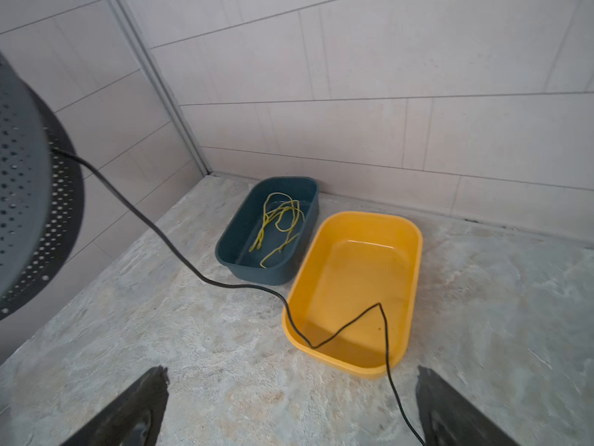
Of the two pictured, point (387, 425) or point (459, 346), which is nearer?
point (387, 425)

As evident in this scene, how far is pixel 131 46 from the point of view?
64.6 centimetres

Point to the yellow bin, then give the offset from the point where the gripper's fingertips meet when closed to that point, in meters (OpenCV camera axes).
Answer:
(416, 247), offset (0.181, -0.020, 0.287)

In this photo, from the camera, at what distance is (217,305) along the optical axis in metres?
0.464

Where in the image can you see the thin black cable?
(176,251)

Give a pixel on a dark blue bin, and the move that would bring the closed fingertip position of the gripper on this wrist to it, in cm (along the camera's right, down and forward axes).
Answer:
(230, 239), offset (-13.4, -2.3, 42.1)

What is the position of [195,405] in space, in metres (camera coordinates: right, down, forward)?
(-0.151, 0.254, 0.351)

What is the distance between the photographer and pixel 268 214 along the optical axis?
598 mm

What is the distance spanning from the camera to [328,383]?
1.096 feet

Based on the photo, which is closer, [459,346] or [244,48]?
[459,346]

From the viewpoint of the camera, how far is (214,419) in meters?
0.333

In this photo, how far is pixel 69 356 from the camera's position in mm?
462

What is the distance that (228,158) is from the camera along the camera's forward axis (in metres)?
0.789

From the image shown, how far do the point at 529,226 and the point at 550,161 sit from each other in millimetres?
118

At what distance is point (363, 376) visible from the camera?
0.289 meters

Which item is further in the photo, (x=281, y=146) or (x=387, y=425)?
(x=281, y=146)

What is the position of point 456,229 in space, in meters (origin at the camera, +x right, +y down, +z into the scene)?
(0.285, 0.014, 0.458)

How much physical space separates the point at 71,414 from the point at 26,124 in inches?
17.94

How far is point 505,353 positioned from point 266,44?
1.939ft

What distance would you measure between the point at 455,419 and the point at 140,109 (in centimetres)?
85.6
